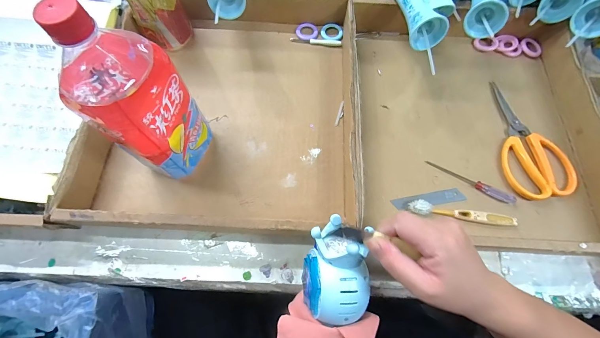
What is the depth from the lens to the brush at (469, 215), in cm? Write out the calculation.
Edges: (407, 204), (517, 225)
Actual size across the view: about 14.7 cm
Size in pixels = sqrt((517 - 407)^2 + (225 - 204)^2) = 112 px
Focal length: about 270 px
Depth = focal length * actual size / size in pixels = 270 * 14.7 / 112 = 35.4 cm
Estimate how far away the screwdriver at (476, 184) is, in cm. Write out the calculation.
Edges: (425, 162), (516, 200)
Actual size across the view: about 13.6 cm
Size in pixels = sqrt((516 - 425)^2 + (200 - 162)^2) = 99 px
Depth = focal length * actual size / size in pixels = 270 * 13.6 / 99 = 37.1 cm
